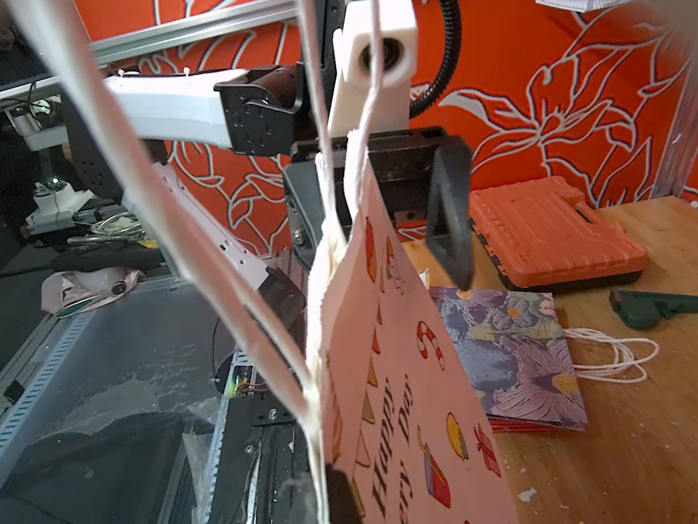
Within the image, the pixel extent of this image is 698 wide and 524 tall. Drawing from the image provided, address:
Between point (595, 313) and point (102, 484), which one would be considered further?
point (595, 313)

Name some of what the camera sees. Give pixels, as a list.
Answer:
- paper [426, 417]

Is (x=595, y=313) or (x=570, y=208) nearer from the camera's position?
(x=595, y=313)

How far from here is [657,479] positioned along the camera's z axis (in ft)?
1.343

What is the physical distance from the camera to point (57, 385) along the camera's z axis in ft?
2.040

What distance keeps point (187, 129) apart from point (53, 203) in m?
1.045

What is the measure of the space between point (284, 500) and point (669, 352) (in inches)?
20.27

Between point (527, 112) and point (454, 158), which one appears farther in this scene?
point (527, 112)

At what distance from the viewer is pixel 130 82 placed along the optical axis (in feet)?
1.346

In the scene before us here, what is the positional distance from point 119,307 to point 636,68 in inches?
41.80

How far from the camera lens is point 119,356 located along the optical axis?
2.151 feet

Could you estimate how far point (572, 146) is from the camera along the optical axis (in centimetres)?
79.3

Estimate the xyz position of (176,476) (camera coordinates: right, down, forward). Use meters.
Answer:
(-0.220, 0.255, 0.468)

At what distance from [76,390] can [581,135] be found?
3.302 ft

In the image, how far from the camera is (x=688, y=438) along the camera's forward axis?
438 mm

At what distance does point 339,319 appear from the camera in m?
0.108

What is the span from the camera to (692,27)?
68.5 centimetres

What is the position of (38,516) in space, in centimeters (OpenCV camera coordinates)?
(-39.1, 29.9, 44.8)
